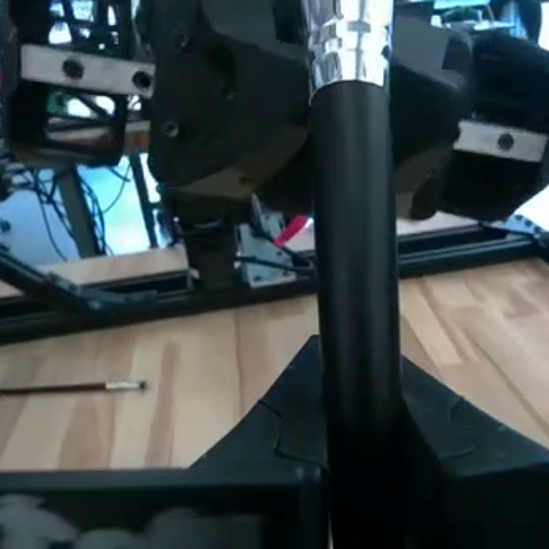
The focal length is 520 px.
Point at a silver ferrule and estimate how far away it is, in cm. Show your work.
Position in the image: (347, 18)
Endpoints: (308, 44), (390, 44)
Size in pixels = 390 - 308 = 82 px
Physical size ≈ 1.3 cm
Depth = focal length * physical size / size in pixels = 520 * 1.3 / 82 = 8.2 cm
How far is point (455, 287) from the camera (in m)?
0.541
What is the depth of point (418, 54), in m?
0.138
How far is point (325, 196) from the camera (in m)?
0.078
